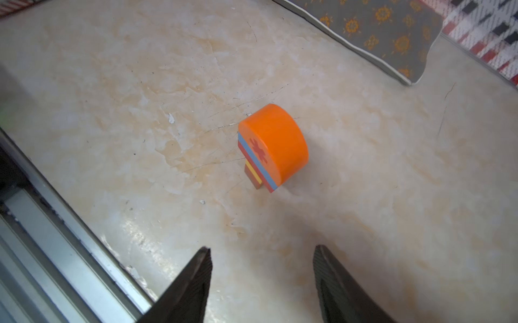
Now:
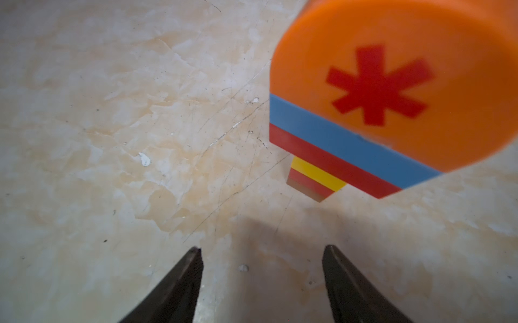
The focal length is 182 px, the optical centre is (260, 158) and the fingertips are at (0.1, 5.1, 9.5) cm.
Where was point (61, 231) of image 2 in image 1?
[111, 137]
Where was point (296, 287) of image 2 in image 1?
[224, 223]
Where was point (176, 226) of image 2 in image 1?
[175, 164]
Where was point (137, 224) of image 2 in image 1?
[154, 153]
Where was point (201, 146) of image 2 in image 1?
[207, 127]
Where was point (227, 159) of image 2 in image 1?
[218, 142]
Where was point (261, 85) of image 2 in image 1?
[257, 106]
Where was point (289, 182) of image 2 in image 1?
[245, 171]
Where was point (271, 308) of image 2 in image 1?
[207, 226]
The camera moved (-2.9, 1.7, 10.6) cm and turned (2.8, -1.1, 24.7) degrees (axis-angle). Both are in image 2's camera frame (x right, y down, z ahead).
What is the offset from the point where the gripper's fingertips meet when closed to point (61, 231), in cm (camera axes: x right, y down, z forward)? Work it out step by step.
In image 1: (111, 137)
Lens distortion: small
Corrected for the turn = (111, 137) rotated by (-2.8, 1.1, -24.7) degrees = (123, 209)
Parallax in x = 123 − 61 = 62 px
Pixels from centre = 123 − 260 = -137 px
Depth = (focal length × move right − pixels from centre × move ahead) / parallax = (182 × (-2.9) − (-137) × 10.6) / 62 = (-527.8 − (-1452.2)) / 62 = 924.4 / 62 = 14.9 cm
Right of the camera ≈ -16.5 cm
Down from the camera ≈ 5.6 cm
Offset = (right, down, depth) − fingertips = (-16.5, 5.6, 14.9) − (0.1, 5.1, 9.5) = (-16.6, 0.5, 5.4) cm
Between the fingers? no
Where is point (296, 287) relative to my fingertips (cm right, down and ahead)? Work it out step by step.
In image 1: (224, 223)
Lens distortion: small
Corrected for the turn = (224, 223) rotated by (-2.8, 1.1, -24.7) degrees = (260, 241)
Parallax in y = 241 − 287 = -46 px
Pixels from centre = 241 − 158 = 83 px
Depth = (focal length × move down − pixels from centre × move ahead) / parallax = (182 × 1.7 − 83 × 10.6) / (-46) = (309.4 − 879.8) / (-46) = -570.4 / (-46) = 12.4 cm
Right of the camera ≈ 2.5 cm
Down from the camera ≈ 8.2 cm
Offset = (right, down, depth) − fingertips = (2.5, 8.2, 12.4) − (0.1, 5.1, 9.5) = (2.4, 3.1, 2.9) cm
Between the fingers? no
